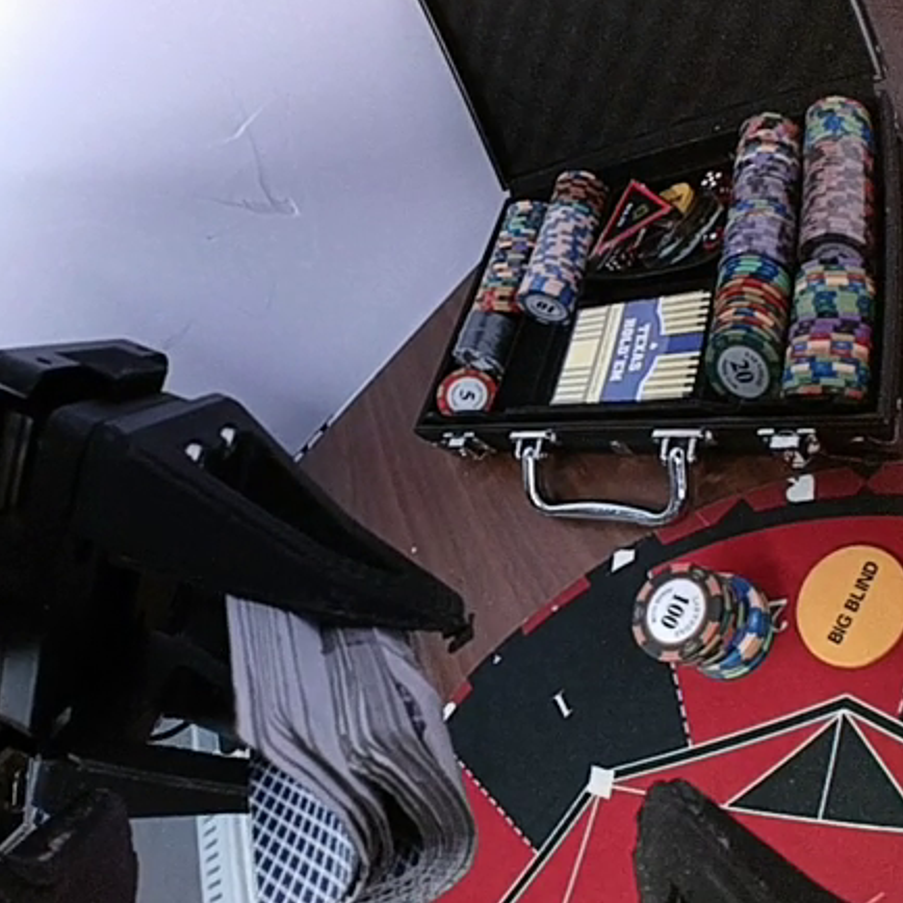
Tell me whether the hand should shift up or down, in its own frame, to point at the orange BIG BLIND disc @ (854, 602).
down
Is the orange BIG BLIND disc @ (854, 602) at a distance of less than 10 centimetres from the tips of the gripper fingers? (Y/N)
N
